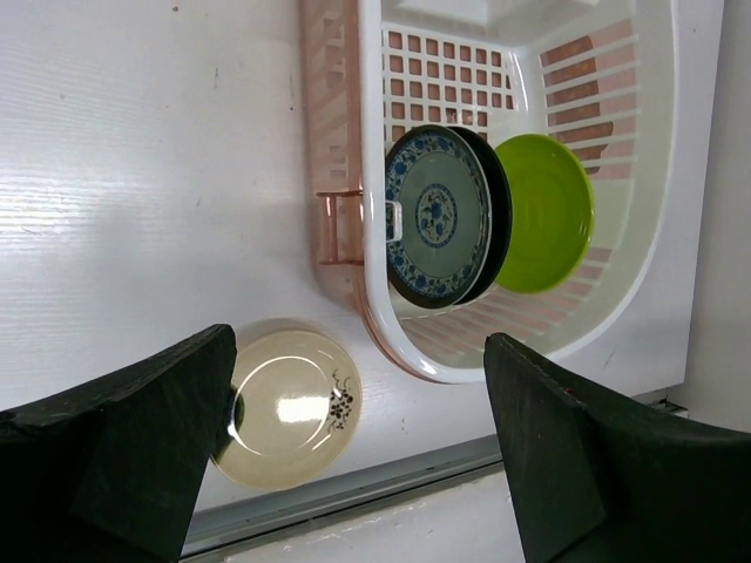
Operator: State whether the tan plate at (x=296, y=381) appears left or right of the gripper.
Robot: left
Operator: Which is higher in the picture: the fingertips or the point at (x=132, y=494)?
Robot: the fingertips
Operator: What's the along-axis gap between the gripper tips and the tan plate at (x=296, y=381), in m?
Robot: 0.125 metres
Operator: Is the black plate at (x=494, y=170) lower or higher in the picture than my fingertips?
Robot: higher
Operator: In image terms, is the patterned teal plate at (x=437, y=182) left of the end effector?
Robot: nope
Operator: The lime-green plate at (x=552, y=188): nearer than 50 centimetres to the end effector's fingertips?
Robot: yep
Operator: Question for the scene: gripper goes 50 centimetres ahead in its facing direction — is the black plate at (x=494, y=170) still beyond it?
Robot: nope
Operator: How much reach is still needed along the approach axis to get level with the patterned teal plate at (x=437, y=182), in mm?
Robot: 223 millimetres
